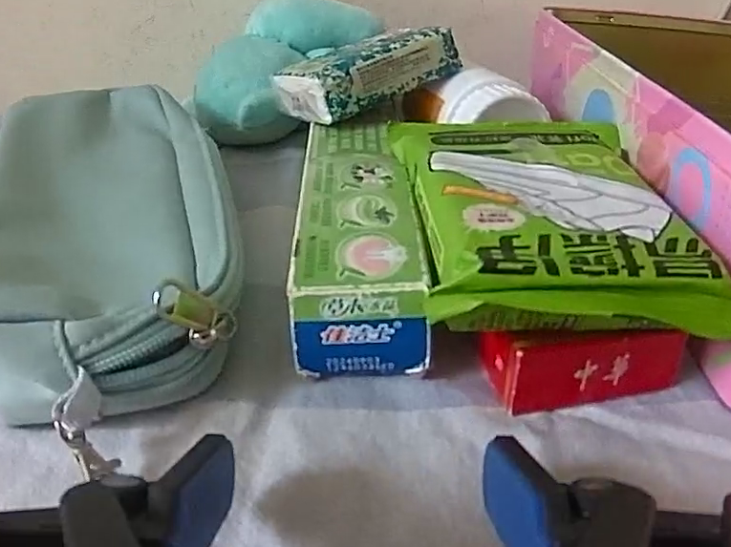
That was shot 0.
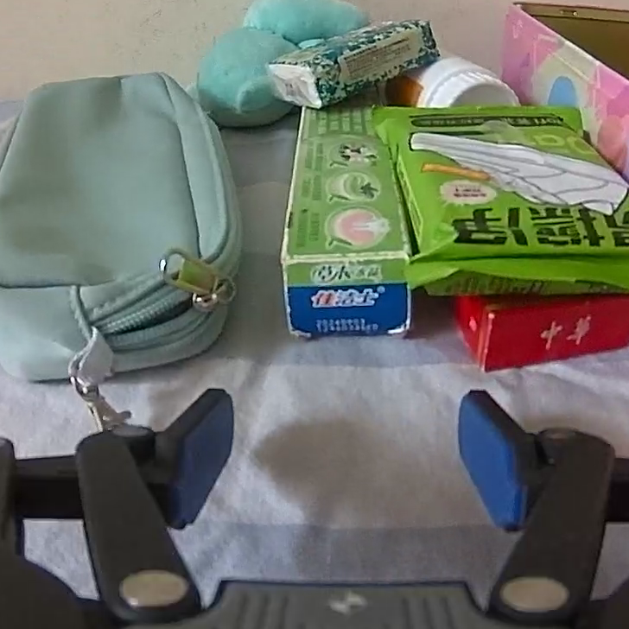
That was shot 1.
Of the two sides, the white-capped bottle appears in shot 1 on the right.
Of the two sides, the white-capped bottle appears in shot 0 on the right.
